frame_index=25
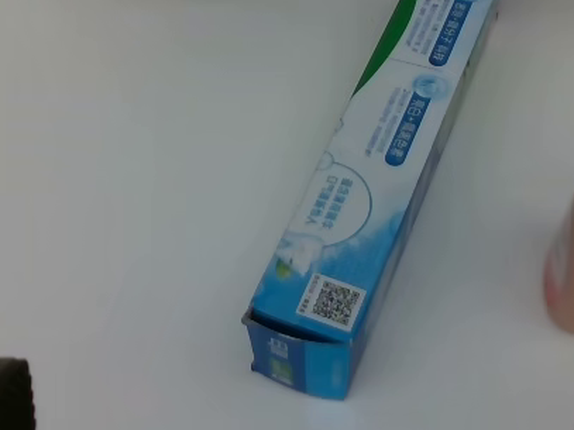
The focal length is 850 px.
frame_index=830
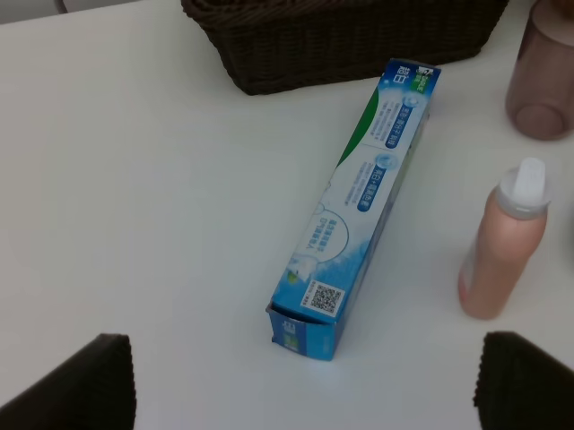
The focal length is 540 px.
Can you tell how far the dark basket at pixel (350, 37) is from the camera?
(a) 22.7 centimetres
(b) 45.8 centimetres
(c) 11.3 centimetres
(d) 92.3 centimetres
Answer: b
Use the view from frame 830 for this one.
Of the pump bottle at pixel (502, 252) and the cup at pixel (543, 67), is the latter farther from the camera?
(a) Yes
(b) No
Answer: a
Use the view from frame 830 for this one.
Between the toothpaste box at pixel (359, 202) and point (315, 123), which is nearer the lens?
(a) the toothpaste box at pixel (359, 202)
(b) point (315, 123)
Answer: a
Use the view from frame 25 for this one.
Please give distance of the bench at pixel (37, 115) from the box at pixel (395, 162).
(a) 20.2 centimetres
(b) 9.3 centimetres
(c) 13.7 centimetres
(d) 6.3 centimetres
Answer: a
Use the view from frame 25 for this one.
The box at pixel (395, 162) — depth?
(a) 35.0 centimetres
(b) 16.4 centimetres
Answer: a
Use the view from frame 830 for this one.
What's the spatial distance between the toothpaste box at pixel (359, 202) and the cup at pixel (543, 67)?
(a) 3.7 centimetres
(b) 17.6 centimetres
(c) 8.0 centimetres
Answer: b
